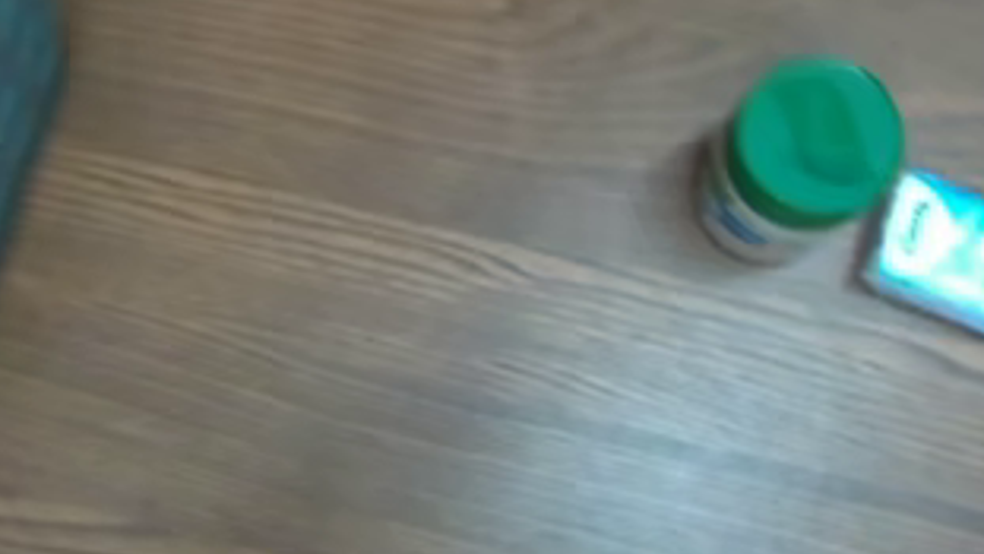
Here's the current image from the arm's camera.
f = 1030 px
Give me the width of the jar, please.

6 cm

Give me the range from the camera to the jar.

39 cm

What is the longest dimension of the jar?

10 cm

